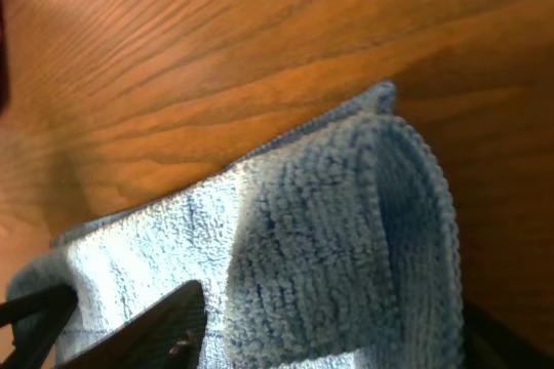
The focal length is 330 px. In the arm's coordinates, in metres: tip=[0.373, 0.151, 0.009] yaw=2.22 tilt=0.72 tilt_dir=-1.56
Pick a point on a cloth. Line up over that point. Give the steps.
Cloth: at (310, 235)
Where the gripper would land: (308, 305)
Error right in the picture ~ 0.008 m
Error up in the picture ~ 0.022 m
Picture right, in the arm's axes = (cos(yaw), sin(yaw)) = (cos(2.22), sin(2.22)) = (-0.605, 0.797)
Picture up, in the arm's axes = (-sin(yaw), cos(yaw)) = (-0.797, -0.605)
Move = error right * picture right + error up * picture up = 0.008 * (-0.605, 0.797) + 0.022 * (-0.797, -0.605) = (-0.022, -0.007) m
Target = tip + move = (0.373, 0.151) + (-0.022, -0.007) = (0.351, 0.144) m
Length of the move = sqrt((-0.022)**2 + (-0.007)**2) = 0.023 m
Lined up to begin with (within 0.02 m)? 0.023 >= 0.02, so no
